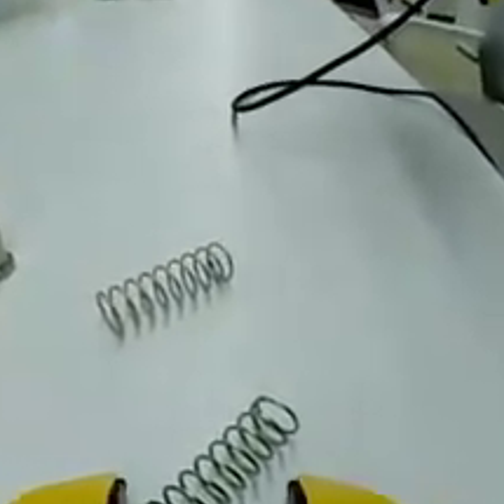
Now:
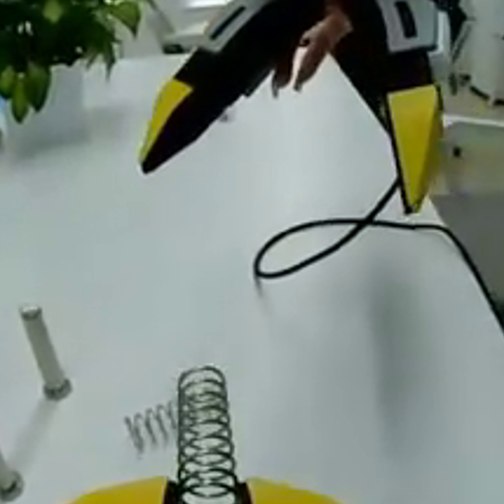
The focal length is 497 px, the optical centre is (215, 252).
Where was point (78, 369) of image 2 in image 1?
[22, 240]
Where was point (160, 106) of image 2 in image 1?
moved
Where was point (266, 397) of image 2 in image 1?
[269, 261]
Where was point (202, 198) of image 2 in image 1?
[151, 61]
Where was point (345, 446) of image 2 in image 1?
[379, 318]
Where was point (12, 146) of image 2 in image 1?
out of view
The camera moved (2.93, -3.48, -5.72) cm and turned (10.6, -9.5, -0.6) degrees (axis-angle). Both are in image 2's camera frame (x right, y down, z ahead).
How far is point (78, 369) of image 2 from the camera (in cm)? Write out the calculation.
Match in image 1: (22, 240)
Lens distortion: too large to triangulate
Depth by eye ≈ 28.5 cm
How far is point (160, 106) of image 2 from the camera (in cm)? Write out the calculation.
Match in image 1: it moved, so can't triangulate
Depth by eye ≈ 24.5 cm
